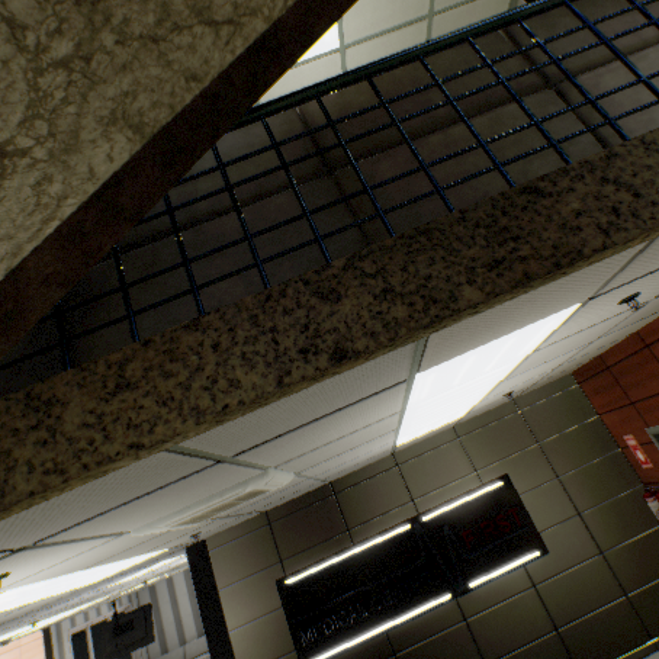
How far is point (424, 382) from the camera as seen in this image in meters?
2.64

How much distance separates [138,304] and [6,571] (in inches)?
76.7

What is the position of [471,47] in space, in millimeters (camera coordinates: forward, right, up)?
(1966, 639, 1280)

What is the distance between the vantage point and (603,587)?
6.31 m

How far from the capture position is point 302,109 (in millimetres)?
2056

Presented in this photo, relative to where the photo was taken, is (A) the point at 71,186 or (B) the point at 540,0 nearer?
(A) the point at 71,186

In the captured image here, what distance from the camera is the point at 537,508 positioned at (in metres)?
6.67

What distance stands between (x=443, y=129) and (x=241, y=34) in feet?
3.01

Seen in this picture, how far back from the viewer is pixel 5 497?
50.0 inches

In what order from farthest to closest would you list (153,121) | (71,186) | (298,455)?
(298,455) → (153,121) → (71,186)

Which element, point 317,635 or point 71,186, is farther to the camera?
point 317,635

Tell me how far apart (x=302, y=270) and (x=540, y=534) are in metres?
6.36

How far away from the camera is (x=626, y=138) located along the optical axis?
1.72 metres

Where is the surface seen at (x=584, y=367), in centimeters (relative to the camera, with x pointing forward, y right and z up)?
(673, 367, -51)

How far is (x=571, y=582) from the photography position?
637cm

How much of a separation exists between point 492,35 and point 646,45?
2.27 ft

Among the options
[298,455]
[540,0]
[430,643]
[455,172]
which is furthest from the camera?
[430,643]

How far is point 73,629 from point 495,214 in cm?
1752

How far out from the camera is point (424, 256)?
53.6 inches

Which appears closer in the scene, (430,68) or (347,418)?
(430,68)

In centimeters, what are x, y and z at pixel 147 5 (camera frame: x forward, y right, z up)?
(118, -49, 88)

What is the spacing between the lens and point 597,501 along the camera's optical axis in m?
6.61

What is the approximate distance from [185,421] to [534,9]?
2.27 meters
